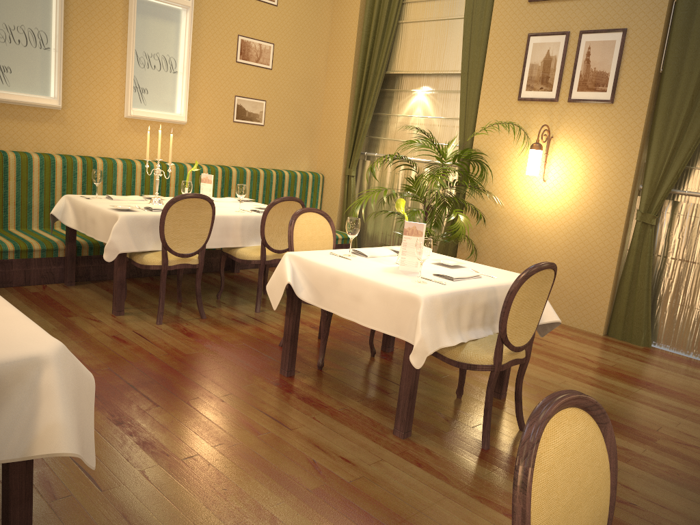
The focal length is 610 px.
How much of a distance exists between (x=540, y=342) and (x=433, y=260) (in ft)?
5.60

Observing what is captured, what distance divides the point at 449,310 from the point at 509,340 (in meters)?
0.33

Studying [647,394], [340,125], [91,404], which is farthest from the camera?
[340,125]

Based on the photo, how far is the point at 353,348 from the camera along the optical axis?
4.28m

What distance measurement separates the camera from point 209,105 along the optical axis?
6.63 meters

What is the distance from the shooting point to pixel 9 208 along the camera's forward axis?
528 cm

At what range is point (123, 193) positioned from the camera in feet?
19.6

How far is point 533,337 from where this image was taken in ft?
10.4

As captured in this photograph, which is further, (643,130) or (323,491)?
(643,130)

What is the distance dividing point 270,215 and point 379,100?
128 inches

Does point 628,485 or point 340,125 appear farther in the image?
point 340,125

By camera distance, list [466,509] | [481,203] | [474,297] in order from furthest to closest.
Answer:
[481,203], [474,297], [466,509]

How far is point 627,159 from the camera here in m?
5.17

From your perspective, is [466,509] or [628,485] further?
[628,485]

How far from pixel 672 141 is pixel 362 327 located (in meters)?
2.94

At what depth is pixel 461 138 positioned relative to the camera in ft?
20.9

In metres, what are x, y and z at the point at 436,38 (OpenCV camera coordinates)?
(0.95, -2.45, 6.64)

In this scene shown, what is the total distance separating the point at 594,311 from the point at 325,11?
4.79m

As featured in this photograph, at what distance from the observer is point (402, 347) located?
4436mm

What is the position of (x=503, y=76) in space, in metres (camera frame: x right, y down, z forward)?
(1.51, -1.82, 5.95)

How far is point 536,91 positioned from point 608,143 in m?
0.87

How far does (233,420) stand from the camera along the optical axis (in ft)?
9.87

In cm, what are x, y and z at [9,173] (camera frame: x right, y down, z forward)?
(-293, -77, 522)
